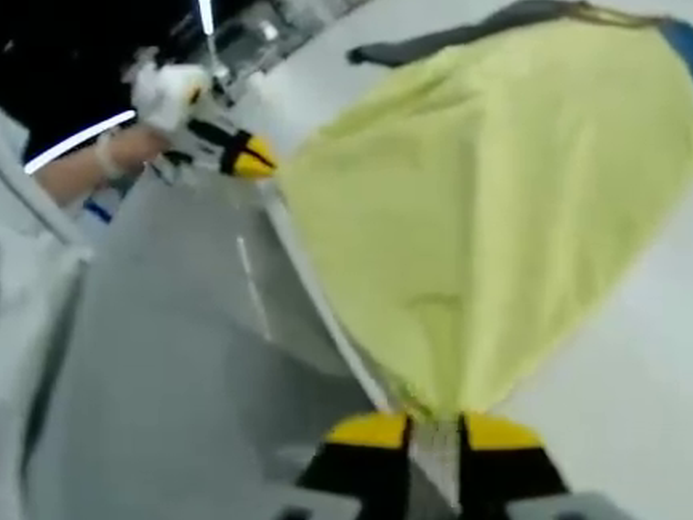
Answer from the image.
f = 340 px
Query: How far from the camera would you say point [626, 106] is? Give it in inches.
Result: 5.9 in.
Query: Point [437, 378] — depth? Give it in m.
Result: 0.150 m.
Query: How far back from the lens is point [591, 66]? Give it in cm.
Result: 18.8 cm.
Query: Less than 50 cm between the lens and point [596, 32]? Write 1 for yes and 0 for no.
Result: 1
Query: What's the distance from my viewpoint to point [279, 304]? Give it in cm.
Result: 27.2 cm.
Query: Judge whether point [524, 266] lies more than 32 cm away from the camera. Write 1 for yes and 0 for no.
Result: 0
